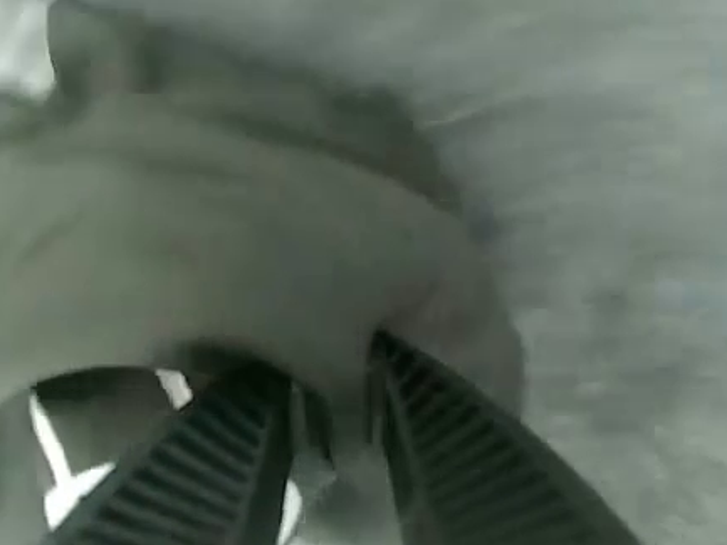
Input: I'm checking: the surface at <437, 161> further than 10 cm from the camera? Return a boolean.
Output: True
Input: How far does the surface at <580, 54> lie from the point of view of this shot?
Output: 21.7 cm.
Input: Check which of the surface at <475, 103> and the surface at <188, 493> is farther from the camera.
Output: The surface at <475, 103>.
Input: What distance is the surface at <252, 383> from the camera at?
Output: 11.7 cm.
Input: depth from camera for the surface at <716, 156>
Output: 22.0 cm.
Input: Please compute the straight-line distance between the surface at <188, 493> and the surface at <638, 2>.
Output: 18.7 cm.
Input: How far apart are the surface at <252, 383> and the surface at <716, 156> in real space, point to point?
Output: 16.7 cm.
